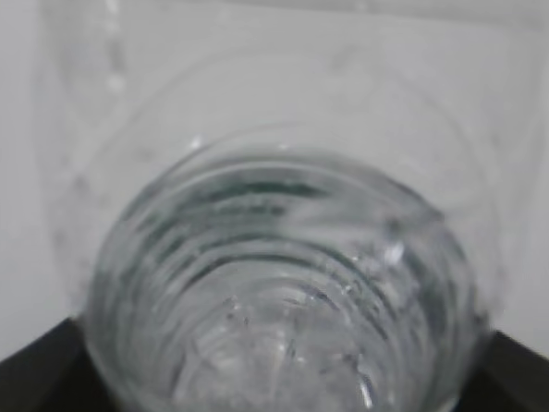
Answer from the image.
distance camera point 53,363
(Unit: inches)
I'd say 3.0 in.

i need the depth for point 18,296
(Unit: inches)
I'd say 6.8 in.

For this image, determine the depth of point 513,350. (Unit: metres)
About 0.079 m.

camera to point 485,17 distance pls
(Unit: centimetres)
Maybe 36.9 cm.

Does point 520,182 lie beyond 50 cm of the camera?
no

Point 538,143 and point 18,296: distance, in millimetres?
255 mm or so.

